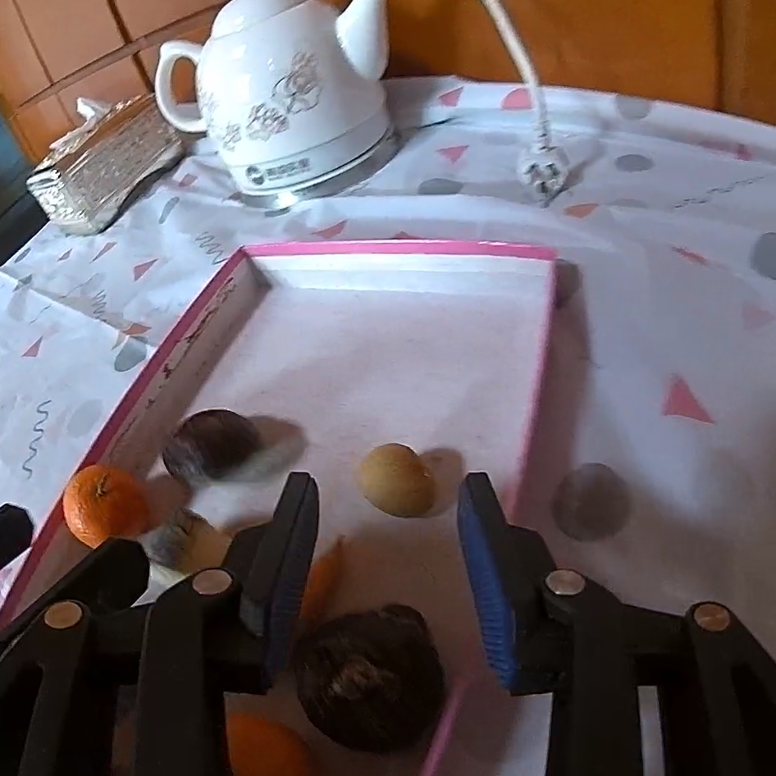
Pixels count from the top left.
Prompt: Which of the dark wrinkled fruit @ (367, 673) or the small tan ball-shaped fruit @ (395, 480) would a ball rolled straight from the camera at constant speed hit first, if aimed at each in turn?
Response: the dark wrinkled fruit

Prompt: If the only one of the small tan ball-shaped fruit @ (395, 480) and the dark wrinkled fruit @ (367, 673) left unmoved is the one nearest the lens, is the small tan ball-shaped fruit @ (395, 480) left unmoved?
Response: no

